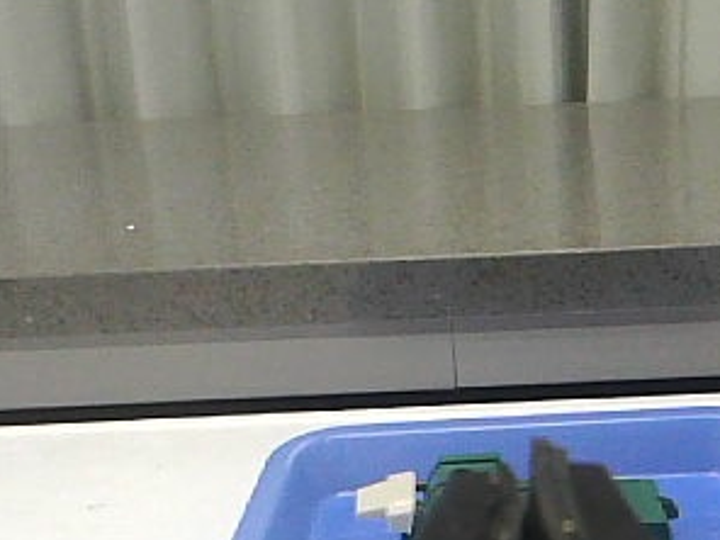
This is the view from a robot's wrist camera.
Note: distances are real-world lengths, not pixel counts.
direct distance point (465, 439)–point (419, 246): 156mm
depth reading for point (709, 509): 571mm
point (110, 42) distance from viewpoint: 1299mm
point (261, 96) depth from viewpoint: 1283mm
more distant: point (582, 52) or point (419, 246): point (582, 52)
